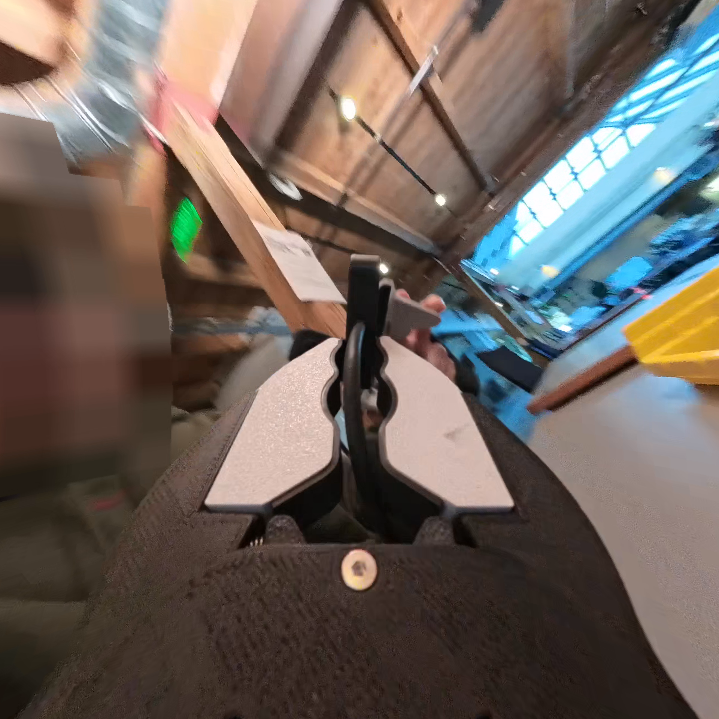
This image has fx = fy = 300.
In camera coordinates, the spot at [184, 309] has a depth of 3.382 meters.
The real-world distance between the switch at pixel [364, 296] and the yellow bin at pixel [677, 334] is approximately 0.529 meters.
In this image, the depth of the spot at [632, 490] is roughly 0.275 meters.
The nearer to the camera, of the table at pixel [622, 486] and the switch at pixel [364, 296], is the switch.
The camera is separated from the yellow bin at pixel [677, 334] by 0.419 meters.
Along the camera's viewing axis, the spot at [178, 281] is 2.904 meters out.
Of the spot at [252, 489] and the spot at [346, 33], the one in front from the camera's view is the spot at [252, 489].
